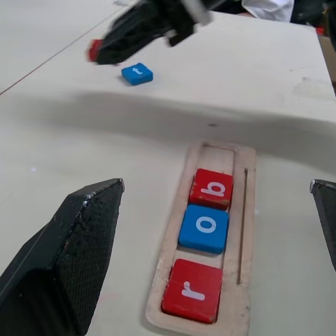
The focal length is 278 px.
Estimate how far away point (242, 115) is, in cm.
31.6
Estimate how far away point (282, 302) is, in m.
0.167
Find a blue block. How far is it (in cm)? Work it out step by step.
Location: (137, 73)
Endpoints: (122, 79), (149, 70)
Size in pixels = √((149 - 122)² + (79 - 70)²) = 28 px
Physical size ≈ 3.8 cm
Distance from the camera = focal length · physical size / size in pixels = 278 · 3.8 / 28 = 37.7 cm
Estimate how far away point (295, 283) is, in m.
0.177
